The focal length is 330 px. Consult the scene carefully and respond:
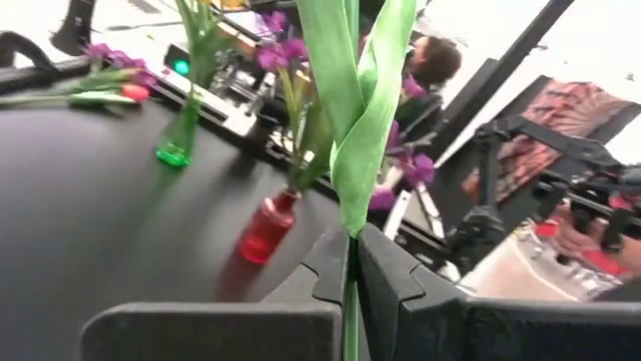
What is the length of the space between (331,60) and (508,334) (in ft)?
0.275

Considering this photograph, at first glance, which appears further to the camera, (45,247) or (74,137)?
(74,137)

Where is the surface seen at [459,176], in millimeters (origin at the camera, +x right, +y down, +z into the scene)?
(1410, -67, 3342)

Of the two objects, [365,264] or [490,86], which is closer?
[365,264]

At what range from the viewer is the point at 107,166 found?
19.44 inches

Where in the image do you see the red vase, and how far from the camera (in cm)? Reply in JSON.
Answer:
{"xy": [262, 230], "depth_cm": 47.2}

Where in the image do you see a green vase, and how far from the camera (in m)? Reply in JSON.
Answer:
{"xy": [178, 141], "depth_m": 0.558}

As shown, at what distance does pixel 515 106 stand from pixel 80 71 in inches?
134.77

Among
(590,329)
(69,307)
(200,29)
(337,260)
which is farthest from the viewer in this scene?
(200,29)

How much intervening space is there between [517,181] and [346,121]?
114.54 inches

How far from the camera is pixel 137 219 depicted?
0.451m

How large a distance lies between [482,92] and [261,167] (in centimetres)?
50.0

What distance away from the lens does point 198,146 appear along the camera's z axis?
66.6 centimetres

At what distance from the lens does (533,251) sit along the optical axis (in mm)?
4507

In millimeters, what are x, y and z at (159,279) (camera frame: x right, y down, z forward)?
(-202, 119, 401)

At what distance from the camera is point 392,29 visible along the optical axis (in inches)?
4.28

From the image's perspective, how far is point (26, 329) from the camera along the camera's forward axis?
0.964 ft

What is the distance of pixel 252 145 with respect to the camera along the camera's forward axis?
29.96 inches

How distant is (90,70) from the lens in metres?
0.649
